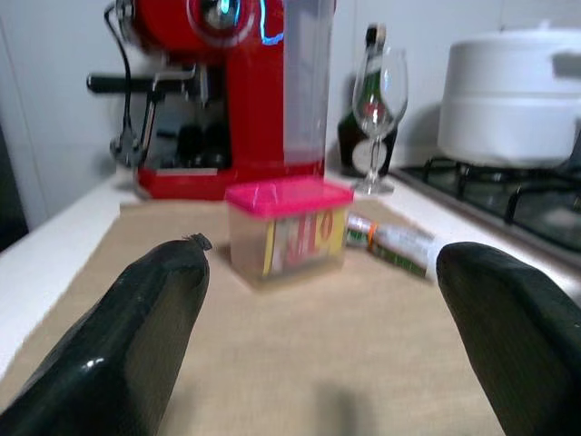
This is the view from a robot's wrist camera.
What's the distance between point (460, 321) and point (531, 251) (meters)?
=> 0.304
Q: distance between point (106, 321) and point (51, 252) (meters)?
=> 0.317
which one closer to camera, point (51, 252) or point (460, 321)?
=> point (460, 321)
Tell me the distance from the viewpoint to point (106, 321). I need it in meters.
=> 0.061
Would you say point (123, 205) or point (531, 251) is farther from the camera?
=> point (123, 205)
